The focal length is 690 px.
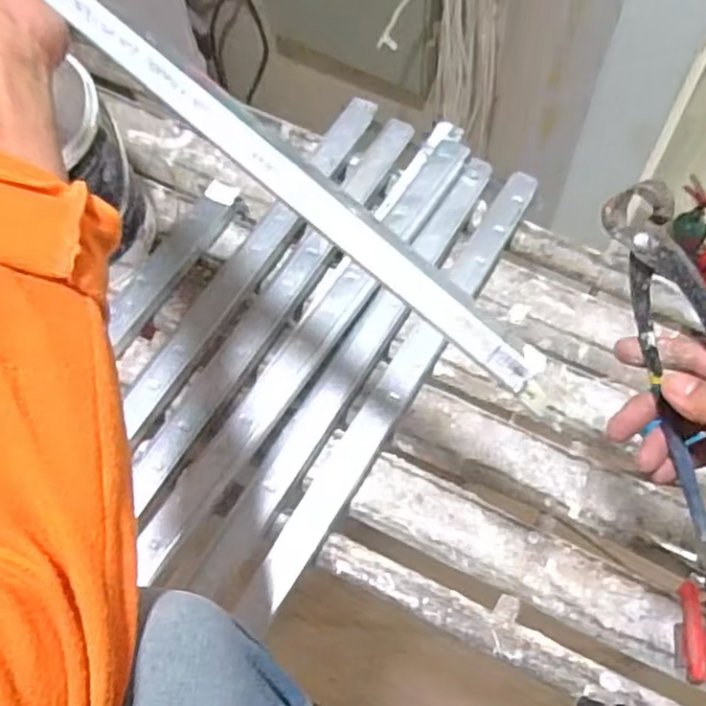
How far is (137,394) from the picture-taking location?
0.771 metres

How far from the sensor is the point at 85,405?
29.9cm

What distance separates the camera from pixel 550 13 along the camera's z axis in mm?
1666

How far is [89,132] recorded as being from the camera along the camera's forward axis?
2.432ft

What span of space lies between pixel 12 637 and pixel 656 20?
5.449ft

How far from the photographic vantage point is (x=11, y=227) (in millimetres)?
322

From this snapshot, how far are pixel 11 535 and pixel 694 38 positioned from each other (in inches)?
63.88

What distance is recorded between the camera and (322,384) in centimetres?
77.4

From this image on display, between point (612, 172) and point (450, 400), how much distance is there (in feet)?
4.125

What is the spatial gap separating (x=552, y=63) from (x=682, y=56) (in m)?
0.312

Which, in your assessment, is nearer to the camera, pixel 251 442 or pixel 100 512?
pixel 100 512

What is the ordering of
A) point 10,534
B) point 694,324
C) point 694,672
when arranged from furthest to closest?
point 694,324 → point 694,672 → point 10,534

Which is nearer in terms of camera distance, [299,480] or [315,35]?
[299,480]

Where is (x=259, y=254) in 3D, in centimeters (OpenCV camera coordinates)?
(-10.7, -10.9, 84.4)

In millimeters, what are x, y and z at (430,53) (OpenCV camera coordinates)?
(204, -744, 1885)

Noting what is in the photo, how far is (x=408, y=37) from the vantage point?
1978 millimetres

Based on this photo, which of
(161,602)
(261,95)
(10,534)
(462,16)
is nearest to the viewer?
(10,534)

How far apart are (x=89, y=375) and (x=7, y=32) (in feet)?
0.556

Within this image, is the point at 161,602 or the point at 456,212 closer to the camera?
the point at 161,602

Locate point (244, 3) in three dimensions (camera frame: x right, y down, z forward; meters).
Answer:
(-0.316, -1.033, 2.319)

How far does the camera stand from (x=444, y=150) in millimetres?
901

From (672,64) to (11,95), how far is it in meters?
1.529

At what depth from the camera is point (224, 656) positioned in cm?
29.3
